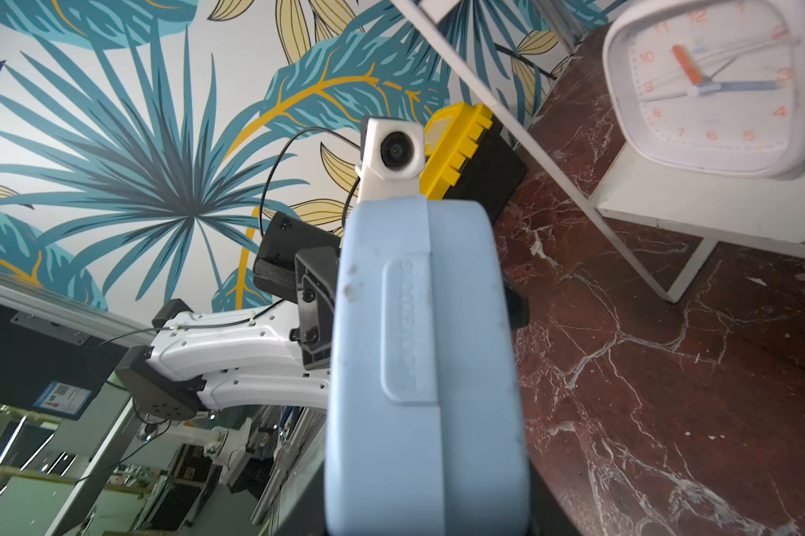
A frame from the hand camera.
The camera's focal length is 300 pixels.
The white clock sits 7.7 in from the gripper's fingertips.
